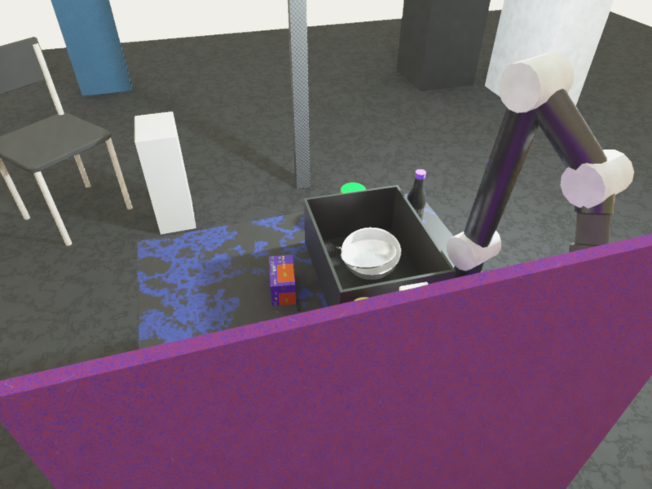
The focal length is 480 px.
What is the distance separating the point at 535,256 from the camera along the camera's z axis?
241.6 cm

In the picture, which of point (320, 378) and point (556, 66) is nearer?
point (320, 378)

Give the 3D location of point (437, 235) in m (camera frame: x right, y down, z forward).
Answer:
(0.365, -0.031, 1.584)

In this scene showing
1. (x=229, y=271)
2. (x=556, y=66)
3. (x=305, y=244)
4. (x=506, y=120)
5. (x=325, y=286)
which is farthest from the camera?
(x=305, y=244)

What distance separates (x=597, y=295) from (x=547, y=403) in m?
0.29

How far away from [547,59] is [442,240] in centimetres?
72.9

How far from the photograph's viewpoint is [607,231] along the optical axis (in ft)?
3.27

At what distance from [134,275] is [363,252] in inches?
53.48

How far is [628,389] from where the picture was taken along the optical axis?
37.48 inches

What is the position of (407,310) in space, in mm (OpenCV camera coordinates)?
(96, 79, 574)

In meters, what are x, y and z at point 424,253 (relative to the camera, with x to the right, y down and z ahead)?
(0.278, 0.024, 1.366)

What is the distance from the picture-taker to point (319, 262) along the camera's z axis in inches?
53.13

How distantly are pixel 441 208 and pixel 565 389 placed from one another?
1930 mm

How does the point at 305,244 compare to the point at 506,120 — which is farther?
the point at 305,244

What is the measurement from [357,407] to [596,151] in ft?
2.30

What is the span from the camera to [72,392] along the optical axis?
1.617 ft

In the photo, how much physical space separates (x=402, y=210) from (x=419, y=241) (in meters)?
0.14

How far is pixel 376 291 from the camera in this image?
46.47 inches

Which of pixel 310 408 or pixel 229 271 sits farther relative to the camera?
pixel 229 271

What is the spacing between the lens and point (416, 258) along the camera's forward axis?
1.43m

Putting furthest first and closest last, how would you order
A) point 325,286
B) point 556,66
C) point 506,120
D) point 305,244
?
point 305,244, point 325,286, point 506,120, point 556,66

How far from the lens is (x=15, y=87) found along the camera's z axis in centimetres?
234.0

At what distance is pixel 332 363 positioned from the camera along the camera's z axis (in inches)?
23.53
